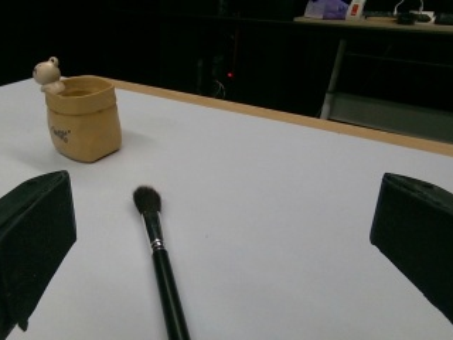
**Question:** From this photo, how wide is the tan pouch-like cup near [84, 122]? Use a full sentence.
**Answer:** Width-wise, the tan pouch-like cup near [84, 122] comes in at 7.6 cm.

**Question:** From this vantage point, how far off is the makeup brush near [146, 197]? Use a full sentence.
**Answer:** The makeup brush near [146, 197] lies at roughly 26.1 cm from the camera.

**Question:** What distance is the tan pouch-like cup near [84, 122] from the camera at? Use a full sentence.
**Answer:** The z-distance from the camera to the tan pouch-like cup near [84, 122] is 31.8 cm.

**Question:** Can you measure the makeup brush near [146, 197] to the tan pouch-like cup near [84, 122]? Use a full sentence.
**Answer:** Between the makeup brush near [146, 197] and the tan pouch-like cup near [84, 122], the distance is 11.8 cm.

